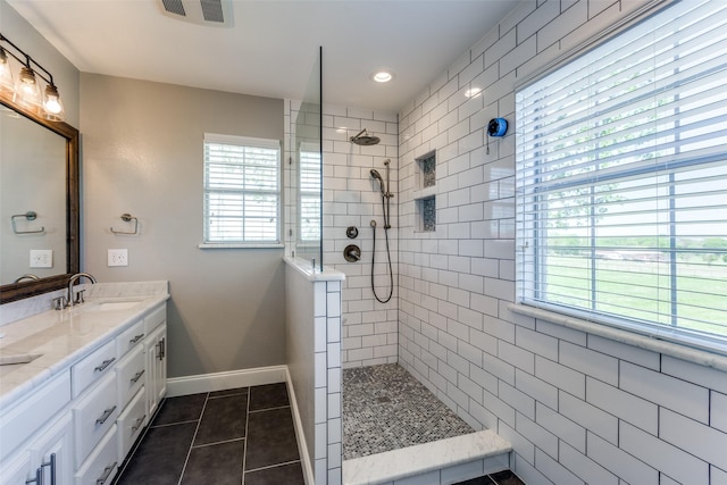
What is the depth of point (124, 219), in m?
2.395
